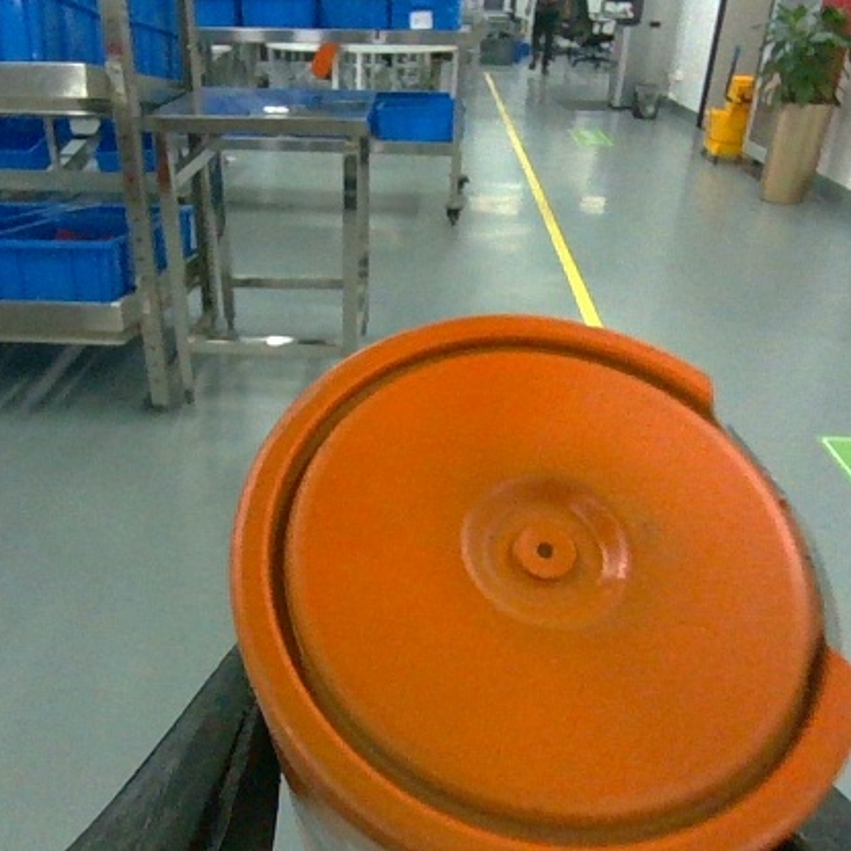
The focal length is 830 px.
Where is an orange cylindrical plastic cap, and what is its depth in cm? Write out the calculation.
Pixel: (542, 616)
Opposite edges: (262, 707), (794, 527)
Size in pixels = √((794 − 262)² + (707 − 527)²) = 562 px
True size ≈ 4.5 cm
Depth = focal length × true size / size in pixels = 830 × 4.5 / 562 = 6.6 cm
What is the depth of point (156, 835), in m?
0.064
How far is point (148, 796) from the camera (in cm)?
6.7
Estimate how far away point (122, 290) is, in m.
2.095
